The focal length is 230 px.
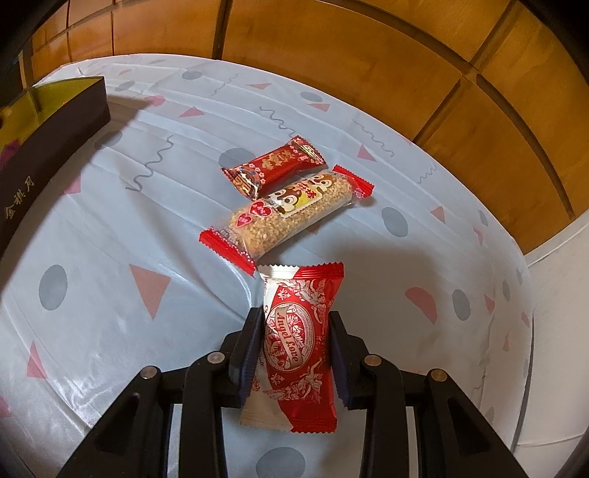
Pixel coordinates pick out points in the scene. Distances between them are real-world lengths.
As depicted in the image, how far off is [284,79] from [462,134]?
285 mm

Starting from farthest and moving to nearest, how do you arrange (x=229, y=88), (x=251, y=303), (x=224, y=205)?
(x=229, y=88)
(x=224, y=205)
(x=251, y=303)

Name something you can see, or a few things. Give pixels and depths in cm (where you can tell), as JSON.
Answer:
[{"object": "dark red candy", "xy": [276, 169], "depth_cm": 15.3}, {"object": "box", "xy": [55, 139]}]

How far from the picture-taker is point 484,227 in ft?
0.819

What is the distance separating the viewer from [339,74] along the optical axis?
25.4 centimetres

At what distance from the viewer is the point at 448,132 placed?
25.1cm

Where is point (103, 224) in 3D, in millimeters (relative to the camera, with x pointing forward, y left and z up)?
(113, 130, 22)

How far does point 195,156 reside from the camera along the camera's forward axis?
0.156 m

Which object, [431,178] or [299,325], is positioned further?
[431,178]

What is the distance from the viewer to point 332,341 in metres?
0.102

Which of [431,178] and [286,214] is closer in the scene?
[286,214]

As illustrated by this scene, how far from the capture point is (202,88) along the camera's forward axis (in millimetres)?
203

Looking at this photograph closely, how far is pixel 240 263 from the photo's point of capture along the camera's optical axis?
115mm

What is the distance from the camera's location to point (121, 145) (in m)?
0.141

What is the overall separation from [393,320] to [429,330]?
39 millimetres

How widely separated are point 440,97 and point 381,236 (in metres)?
0.261

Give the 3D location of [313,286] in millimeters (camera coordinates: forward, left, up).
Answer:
(113, -10, -15)

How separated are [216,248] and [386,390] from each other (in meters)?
0.106
